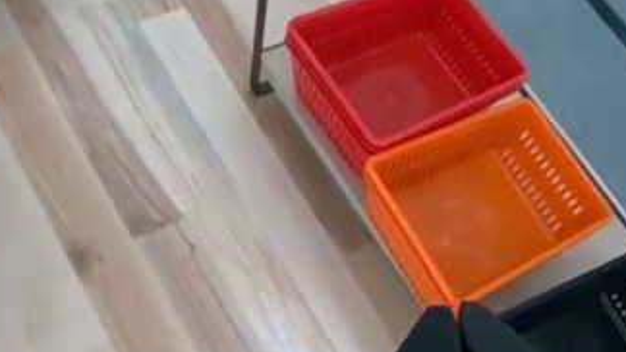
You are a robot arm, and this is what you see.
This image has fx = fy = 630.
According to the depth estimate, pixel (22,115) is 507 mm from the camera.
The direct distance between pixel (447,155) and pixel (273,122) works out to 158 mm.
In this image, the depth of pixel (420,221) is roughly 465 mm.
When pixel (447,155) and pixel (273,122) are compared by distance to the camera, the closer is pixel (447,155).
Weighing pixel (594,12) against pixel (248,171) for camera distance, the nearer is pixel (248,171).
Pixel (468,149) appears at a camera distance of 476 mm.
